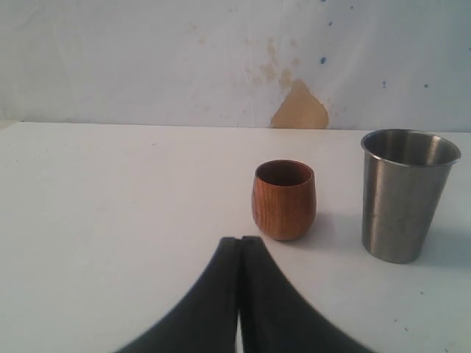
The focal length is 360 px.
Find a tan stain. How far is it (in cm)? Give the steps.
Position in the image: (300, 109)
Opposite edges: (283, 101), (326, 127)
Size in the image = √((326 − 283)² + (127 − 101)²) = 50 px
True size ≈ 9.7 cm
Depth = focal length × true size / size in the image = 360 × 9.7 / 50 = 69.8 cm
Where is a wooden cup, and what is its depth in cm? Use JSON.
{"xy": [285, 199], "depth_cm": 39.5}
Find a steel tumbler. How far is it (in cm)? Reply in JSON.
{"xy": [404, 195], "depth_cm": 34.5}
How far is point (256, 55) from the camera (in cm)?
64.4
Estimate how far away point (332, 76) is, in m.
0.645
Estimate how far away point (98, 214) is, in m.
0.474
